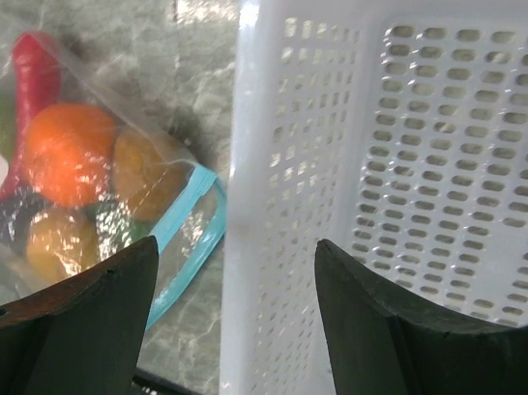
The width of the orange @ (69, 138) is 58 millimeters.
The camera sees the orange @ (69, 138) at a depth of 248 millimeters.
The vector from the orange @ (69, 138) to the food @ (62, 242) has a length of 79 millimeters.
